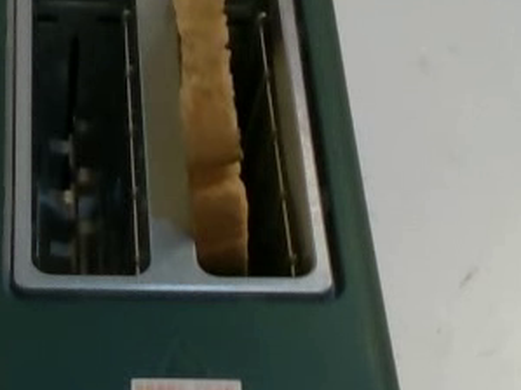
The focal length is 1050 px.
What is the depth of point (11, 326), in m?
0.29
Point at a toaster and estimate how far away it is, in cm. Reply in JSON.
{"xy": [159, 363], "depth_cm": 28.9}
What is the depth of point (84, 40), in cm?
40.0
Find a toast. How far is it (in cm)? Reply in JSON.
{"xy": [206, 103], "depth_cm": 28.1}
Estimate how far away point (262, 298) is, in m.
0.30
